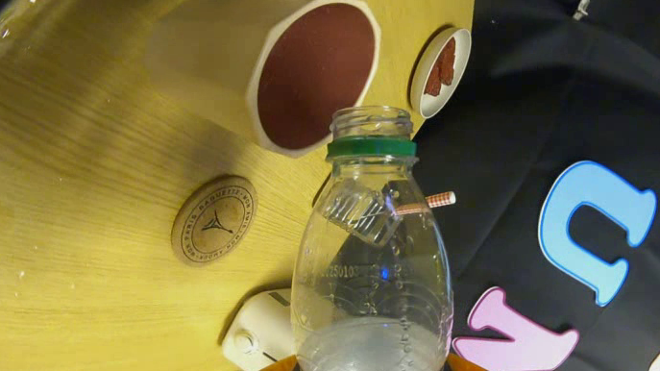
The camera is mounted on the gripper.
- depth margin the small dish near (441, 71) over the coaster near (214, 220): 248 millimeters
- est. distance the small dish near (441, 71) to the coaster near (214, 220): 469 millimeters
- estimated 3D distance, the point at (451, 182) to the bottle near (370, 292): 632 millimeters
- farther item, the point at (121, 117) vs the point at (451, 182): The point at (451, 182)
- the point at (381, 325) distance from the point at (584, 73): 973 millimeters
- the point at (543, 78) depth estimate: 664 millimeters
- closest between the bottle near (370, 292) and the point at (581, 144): The bottle near (370, 292)
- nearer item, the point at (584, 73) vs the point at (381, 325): The point at (381, 325)
